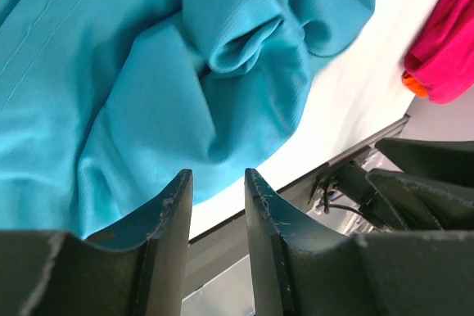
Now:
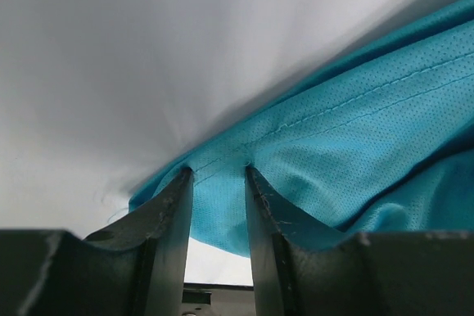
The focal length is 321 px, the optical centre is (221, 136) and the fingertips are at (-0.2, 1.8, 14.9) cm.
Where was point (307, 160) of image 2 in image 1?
[2, 162]
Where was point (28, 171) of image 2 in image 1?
out of view
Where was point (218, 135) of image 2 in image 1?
out of view
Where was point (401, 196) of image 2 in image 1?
[88, 148]
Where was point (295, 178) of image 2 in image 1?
[12, 180]
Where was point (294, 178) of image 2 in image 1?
[12, 181]
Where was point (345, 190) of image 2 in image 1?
[51, 170]
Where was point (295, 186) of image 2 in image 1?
[18, 186]
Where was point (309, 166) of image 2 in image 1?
[7, 165]
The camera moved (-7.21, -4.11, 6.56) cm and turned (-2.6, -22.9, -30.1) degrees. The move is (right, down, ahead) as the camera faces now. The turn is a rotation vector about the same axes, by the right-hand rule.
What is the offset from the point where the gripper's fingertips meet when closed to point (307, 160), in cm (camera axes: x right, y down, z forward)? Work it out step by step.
Match in image 1: (2, 162)
Lens distortion: small
Corrected for the turn = (2, 162) rotated by (2.6, 22.9, 30.1) degrees = (168, 79)
Shift in x = 168 - 307 = -139 px
Pixels from centre = 168 - 221 = -53 px
Depth = (focal length * move right - pixels from centre * move ahead) / shift = (321 * (-7.21) - (-53) * 6.56) / (-139) = (-2314.41 - (-347.68)) / (-139) = -1966.73 / (-139) = 14.1 cm
Right of the camera = (x - centre x) * depth / focal length = (307 - 221) * 14.1 / 321 = 3.8 cm
Down from the camera = (y - centre y) * depth / focal length = (160 - 136) * 14.1 / 321 = 1.1 cm
Offset = (right, down, depth) - fingertips = (3.8, 1.1, 14.1) - (-0.2, 1.8, 14.9) = (4.0, -0.7, -0.8) cm
Between the fingers? maybe
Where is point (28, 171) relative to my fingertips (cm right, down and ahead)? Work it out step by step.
Match in image 1: out of view, so can't triangulate
Estimated depth: about 14.5 cm
Right of the camera = (x - centre x) * depth / focal length = (28 - 221) * 14.5 / 321 = -8.7 cm
Down from the camera = (y - centre y) * depth / focal length = (171 - 136) * 14.5 / 321 = 1.6 cm
Offset = (right, down, depth) - fingertips = (-8.7, 1.6, 14.5) - (-0.2, 1.8, 14.9) = (-8.5, -0.2, -0.4) cm
Between the fingers? no
